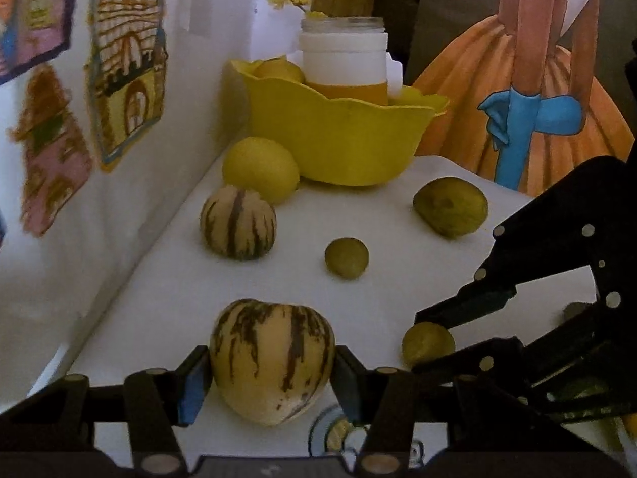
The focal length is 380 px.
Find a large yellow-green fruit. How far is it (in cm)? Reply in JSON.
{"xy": [271, 352], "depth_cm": 13.3}
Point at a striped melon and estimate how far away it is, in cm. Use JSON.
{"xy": [237, 222], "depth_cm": 23.0}
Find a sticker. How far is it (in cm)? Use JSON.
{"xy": [13, 35], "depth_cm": 7.9}
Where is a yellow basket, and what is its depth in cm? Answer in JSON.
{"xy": [355, 142], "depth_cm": 29.5}
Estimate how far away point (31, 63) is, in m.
0.091
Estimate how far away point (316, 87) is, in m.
0.312
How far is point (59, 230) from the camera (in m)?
0.129
